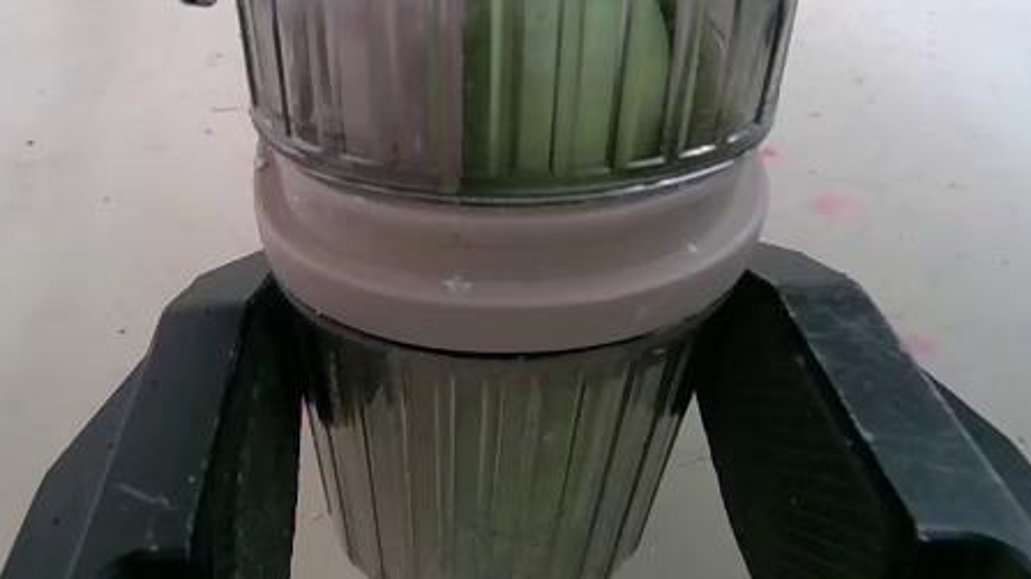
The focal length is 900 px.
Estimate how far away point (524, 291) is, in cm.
6.4
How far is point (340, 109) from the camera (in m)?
0.062
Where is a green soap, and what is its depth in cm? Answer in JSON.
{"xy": [563, 21], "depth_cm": 5.9}
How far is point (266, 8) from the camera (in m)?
0.064
